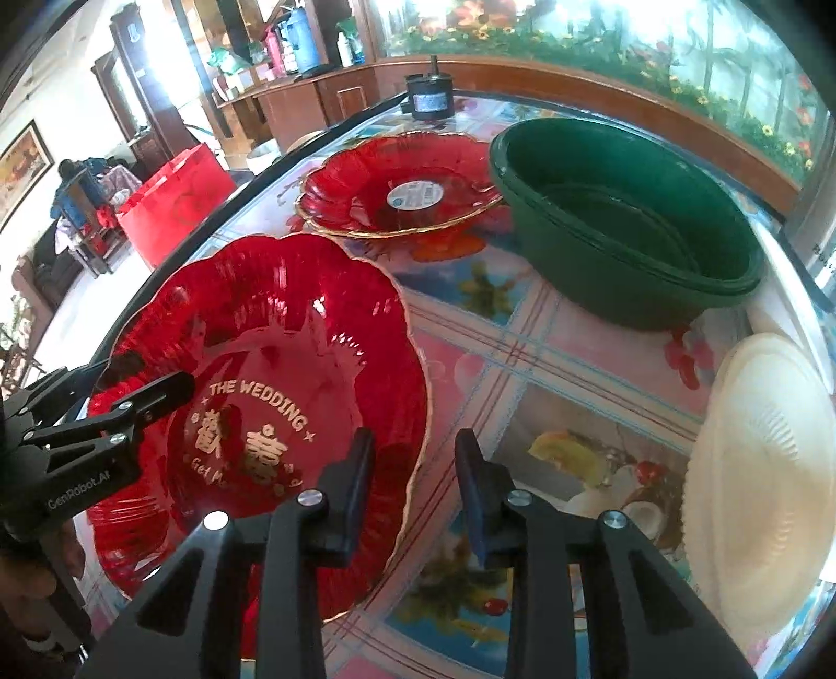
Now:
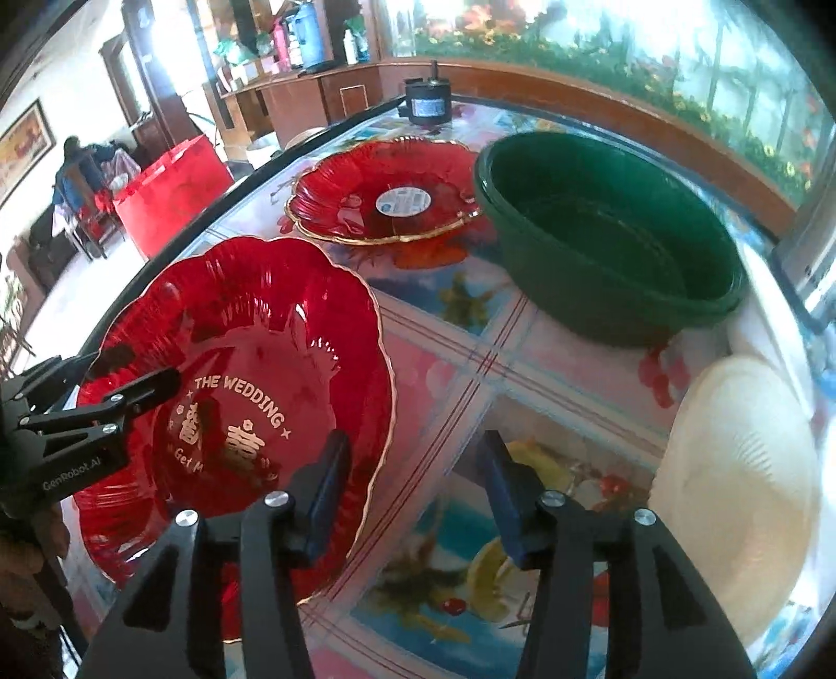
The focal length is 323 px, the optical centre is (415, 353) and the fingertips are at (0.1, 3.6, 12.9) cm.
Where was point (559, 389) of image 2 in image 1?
[589, 376]
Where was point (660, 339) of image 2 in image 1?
[682, 322]
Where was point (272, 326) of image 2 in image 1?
[289, 326]
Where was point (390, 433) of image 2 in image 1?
[428, 427]
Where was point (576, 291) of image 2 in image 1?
[600, 275]
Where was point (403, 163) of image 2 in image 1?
[410, 157]
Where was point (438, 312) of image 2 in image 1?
[460, 304]
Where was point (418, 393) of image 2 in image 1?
[446, 387]
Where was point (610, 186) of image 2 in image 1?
[620, 171]
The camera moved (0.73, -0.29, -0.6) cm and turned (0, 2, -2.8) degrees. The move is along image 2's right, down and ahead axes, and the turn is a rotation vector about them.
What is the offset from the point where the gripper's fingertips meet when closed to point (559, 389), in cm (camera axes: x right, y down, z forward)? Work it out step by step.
In image 1: (589, 376)
Lens distortion: too large to triangulate
Estimated depth ≈ 15.6 cm
Right of the camera ≈ 7.6 cm
Down from the camera ≈ 1.9 cm
Offset = (right, down, depth) − fingertips = (7.6, 1.9, 15.6) − (0.1, 3.6, 12.9) = (7.5, -1.7, 2.7) cm
Would closing now pinch that exact spot? no
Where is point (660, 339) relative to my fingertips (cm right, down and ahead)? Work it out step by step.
In image 1: (682, 322)
Lens distortion: too large to triangulate
Estimated depth ≈ 15.4 cm
Right of the camera ≈ 14.8 cm
Down from the camera ≈ -0.9 cm
Offset = (right, down, depth) − fingertips = (14.8, -0.9, 15.4) − (0.1, 3.6, 12.9) = (14.7, -4.5, 2.5) cm
Would closing now pinch that exact spot? no
